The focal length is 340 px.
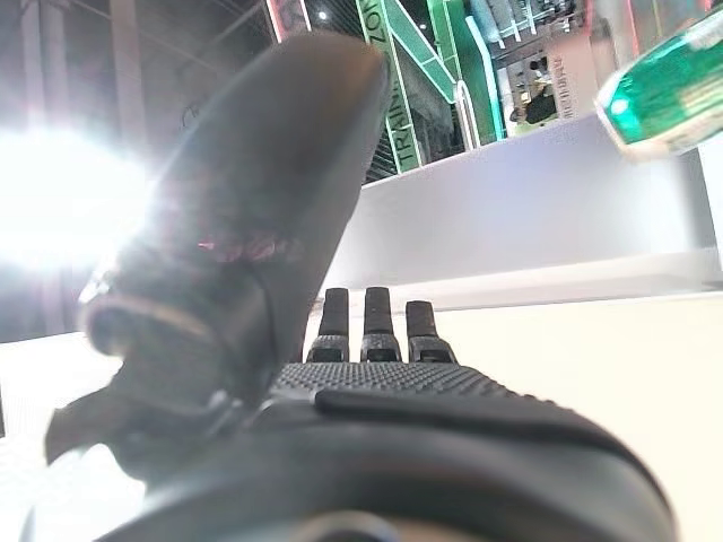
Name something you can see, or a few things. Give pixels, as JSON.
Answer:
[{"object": "green bottle", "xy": [665, 86]}]

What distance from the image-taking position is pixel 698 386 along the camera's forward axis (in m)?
0.17
